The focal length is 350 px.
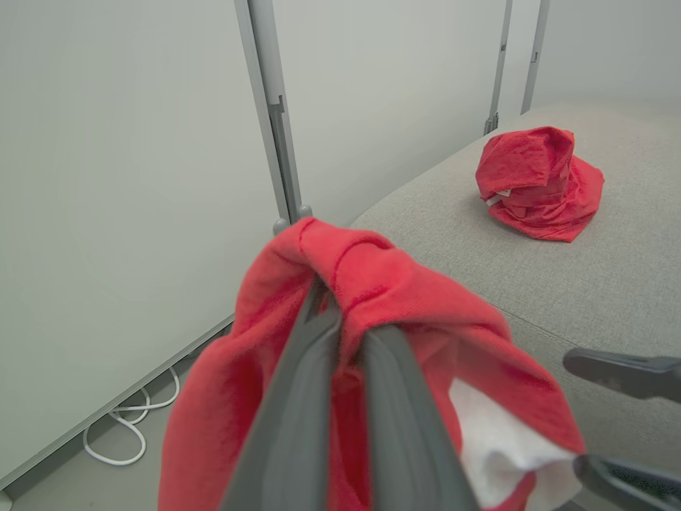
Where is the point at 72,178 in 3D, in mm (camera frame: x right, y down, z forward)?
(-387, -111, 503)

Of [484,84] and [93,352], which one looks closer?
[93,352]

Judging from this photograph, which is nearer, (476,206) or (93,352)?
(476,206)

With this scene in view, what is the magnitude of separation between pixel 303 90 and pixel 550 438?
0.766 m

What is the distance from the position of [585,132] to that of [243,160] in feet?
2.479

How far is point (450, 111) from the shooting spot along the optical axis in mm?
1207

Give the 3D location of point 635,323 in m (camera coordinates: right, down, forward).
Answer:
(0.308, 0.072, 0.344)

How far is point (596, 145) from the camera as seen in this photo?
0.668 m

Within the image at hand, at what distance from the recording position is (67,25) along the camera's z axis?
17.10 inches

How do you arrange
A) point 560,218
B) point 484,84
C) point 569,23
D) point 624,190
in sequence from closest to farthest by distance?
point 560,218
point 624,190
point 569,23
point 484,84

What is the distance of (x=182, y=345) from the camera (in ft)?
2.452

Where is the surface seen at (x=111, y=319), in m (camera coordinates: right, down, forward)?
(-0.399, 0.112, 0.618)

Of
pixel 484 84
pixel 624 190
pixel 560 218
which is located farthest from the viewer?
pixel 484 84

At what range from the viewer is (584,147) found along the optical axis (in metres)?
0.662

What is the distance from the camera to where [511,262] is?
17.12 inches

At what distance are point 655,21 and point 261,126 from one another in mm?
1231

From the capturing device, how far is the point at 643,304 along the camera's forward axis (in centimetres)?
35.5

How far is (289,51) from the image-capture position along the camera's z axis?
2.224 ft

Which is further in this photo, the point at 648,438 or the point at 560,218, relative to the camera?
the point at 560,218

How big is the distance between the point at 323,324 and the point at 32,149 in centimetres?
57.5

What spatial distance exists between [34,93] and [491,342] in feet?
1.969

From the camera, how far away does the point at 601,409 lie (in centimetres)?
33.9

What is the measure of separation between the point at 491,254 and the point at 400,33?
2.354 ft
